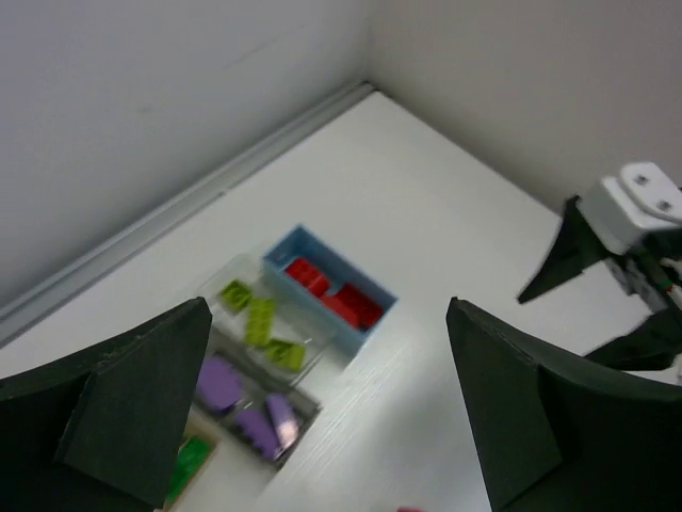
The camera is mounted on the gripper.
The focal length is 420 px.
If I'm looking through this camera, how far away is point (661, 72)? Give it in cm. approx. 55.7 centimetres
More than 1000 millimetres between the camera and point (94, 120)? no
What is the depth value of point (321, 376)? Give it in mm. approx. 533 millimetres
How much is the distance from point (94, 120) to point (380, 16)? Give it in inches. approx. 21.6 inches
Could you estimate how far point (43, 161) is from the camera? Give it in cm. approx. 44.1 centimetres
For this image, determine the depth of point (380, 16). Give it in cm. approx. 76.8 centimetres
